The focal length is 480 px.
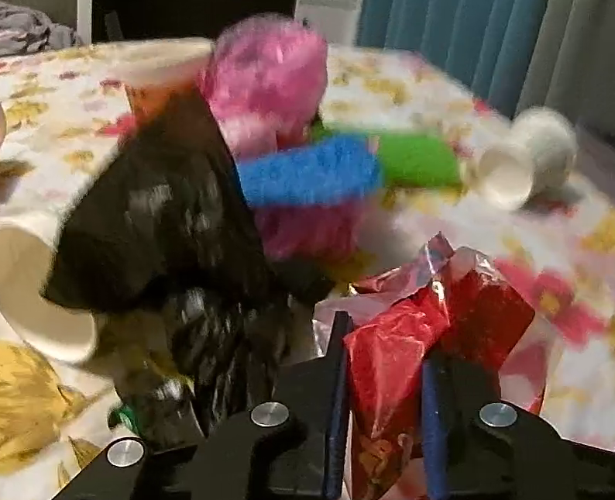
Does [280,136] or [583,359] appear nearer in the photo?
[583,359]

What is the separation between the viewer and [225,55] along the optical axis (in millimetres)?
301

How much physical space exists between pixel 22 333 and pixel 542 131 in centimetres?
39.9

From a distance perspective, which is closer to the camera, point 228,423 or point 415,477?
point 228,423

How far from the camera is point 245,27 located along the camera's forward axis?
298 millimetres

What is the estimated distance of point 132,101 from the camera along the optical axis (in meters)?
0.325

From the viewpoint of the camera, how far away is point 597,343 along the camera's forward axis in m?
0.238

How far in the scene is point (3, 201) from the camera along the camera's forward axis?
0.294 meters

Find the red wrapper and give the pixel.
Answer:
(436, 329)

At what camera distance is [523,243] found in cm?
31.8

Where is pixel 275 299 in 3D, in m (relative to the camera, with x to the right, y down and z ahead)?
(-0.015, 0.023, 0.216)

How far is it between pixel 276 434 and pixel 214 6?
1.675 metres

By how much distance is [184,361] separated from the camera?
0.603 ft

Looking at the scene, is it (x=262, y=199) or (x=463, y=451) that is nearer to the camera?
(x=463, y=451)

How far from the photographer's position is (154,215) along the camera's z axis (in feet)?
0.624

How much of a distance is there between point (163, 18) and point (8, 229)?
1613 mm

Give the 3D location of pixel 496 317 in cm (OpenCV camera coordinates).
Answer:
(5.0, 1.9, 11.9)

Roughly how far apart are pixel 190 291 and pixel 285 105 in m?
0.152
